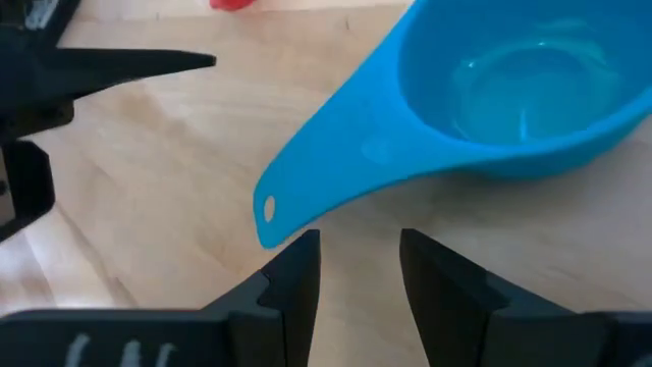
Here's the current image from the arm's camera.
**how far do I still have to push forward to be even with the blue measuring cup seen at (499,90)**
approximately 0.3 inches

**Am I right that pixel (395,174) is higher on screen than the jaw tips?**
yes

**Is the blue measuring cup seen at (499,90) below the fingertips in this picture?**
no

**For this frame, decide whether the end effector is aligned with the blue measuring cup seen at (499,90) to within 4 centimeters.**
no

